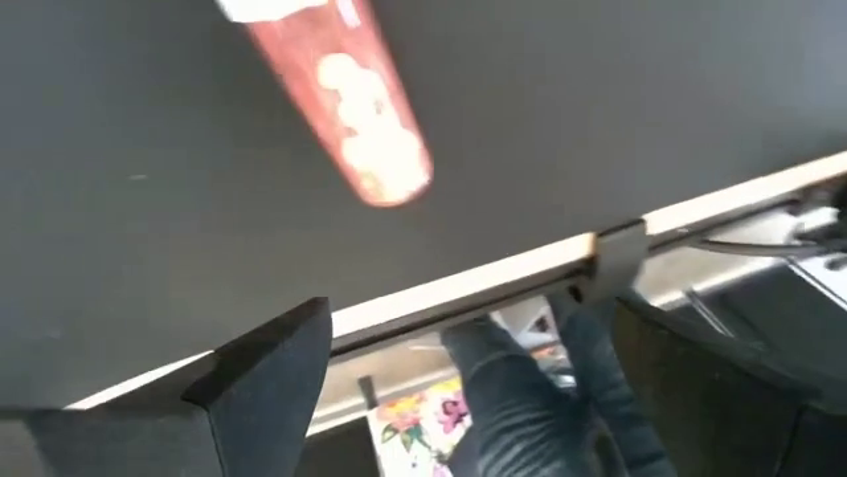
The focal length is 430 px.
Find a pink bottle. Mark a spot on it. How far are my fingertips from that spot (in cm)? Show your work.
Where the fingertips would meet: pixel (466, 317), depth ≈ 11.0 cm
Pink bottle: pixel (315, 35), depth ≈ 9.1 cm
Ahead = object depth - fingertip depth = 9.1 - 11.0 = -1.9 cm
Right of the fingertips ≈ -3.4 cm
Down from the fingertips ≈ -6.4 cm
Straight-line distance = √(ahead² + right² + down²) = √((-1.9)² + (-3.4)² + (-6.4)²) = 7.5 cm
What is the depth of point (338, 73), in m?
0.099
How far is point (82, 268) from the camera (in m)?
0.134
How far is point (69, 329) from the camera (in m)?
0.149
